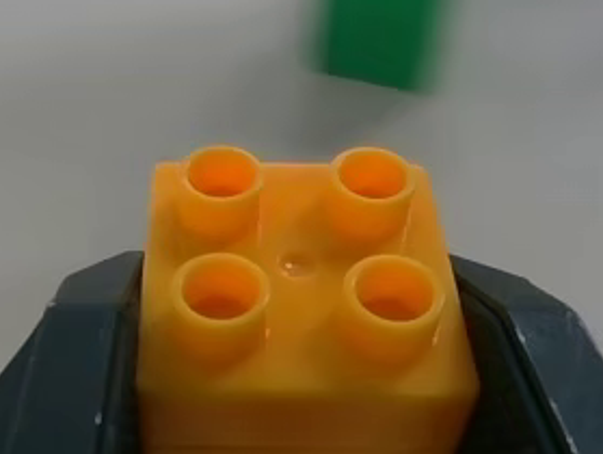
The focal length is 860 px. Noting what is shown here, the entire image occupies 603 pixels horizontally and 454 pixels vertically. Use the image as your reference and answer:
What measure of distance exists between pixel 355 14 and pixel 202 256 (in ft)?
0.47

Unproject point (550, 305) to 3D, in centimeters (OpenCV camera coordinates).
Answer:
(2.3, 0.7, 8.0)

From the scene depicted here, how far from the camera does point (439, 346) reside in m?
0.08

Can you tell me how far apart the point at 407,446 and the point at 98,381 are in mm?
31

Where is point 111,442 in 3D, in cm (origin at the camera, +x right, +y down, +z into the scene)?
(-1.5, 1.7, 6.4)

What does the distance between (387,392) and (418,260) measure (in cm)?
1.7

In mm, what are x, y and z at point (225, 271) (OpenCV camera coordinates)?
(-7, 4, 81)

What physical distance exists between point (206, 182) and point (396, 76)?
0.13 metres

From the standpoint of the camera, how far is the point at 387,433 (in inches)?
3.21

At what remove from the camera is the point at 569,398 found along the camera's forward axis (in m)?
0.07

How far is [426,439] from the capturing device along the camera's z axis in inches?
3.23

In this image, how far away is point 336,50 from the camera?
217 mm

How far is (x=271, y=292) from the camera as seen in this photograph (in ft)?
0.28

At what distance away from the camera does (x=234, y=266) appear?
0.08 meters

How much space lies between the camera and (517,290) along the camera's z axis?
8.4 cm

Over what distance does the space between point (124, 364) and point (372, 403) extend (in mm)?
23

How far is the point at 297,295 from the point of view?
8.5 cm
